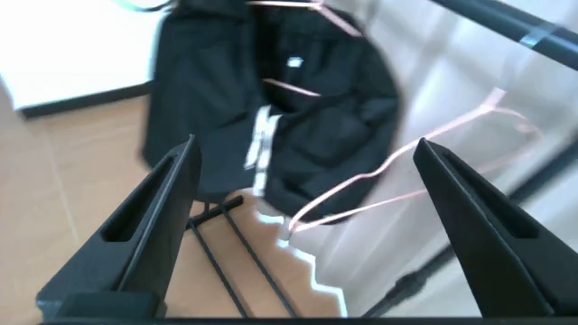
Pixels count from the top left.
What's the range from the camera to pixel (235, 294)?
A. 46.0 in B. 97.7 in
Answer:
A
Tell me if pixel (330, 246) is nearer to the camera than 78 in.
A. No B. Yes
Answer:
B
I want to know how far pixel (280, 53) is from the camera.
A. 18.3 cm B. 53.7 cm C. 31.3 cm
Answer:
B
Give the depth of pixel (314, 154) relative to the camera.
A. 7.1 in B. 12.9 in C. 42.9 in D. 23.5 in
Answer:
D
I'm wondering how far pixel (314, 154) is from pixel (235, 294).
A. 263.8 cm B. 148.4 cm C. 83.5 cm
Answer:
C
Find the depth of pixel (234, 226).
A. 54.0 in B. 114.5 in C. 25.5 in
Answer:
A
